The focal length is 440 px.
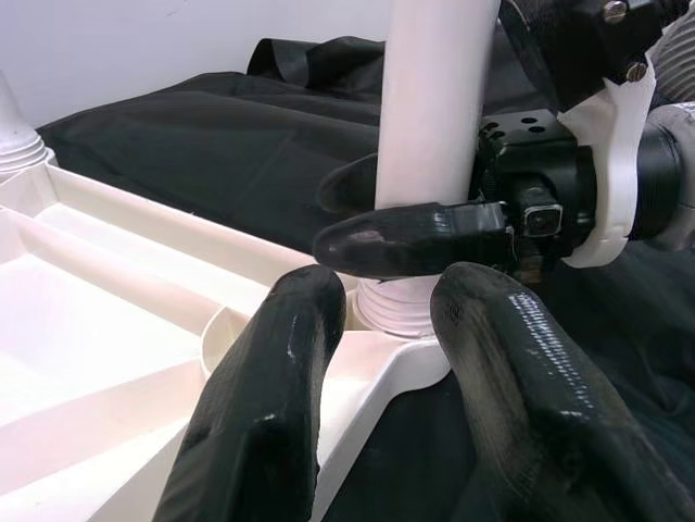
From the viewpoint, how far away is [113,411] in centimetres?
18.5

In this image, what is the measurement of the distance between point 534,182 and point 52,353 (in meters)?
0.23

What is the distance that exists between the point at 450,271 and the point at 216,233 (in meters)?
0.19

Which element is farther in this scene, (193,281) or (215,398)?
(193,281)

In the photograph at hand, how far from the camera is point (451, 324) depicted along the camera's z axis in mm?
87

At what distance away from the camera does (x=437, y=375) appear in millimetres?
208

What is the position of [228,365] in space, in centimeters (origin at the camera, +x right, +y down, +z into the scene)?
(-1.8, 1.6, 6.6)

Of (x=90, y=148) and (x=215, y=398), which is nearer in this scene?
(x=215, y=398)

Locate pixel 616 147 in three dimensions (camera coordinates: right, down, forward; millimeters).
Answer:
(88, -38, 146)

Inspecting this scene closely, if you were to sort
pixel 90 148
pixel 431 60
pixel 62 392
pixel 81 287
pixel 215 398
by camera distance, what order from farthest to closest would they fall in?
1. pixel 90 148
2. pixel 81 287
3. pixel 62 392
4. pixel 431 60
5. pixel 215 398

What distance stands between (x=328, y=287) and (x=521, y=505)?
4.8 cm

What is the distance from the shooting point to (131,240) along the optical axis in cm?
28.4

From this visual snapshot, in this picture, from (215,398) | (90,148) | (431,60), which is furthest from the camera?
(90,148)

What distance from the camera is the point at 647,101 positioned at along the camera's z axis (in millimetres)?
136

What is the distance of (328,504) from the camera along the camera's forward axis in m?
0.17

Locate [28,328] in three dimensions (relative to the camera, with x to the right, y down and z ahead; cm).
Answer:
(-17.0, 3.5, 23.1)

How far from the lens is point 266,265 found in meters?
0.24

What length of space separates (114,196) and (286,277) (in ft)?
0.82

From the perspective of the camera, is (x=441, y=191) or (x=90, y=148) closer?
(x=441, y=191)

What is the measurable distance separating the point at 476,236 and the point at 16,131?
30.4 centimetres

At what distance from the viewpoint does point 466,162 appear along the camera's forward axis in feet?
0.56

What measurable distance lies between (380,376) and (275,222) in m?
0.18

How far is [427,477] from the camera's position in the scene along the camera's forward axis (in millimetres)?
188
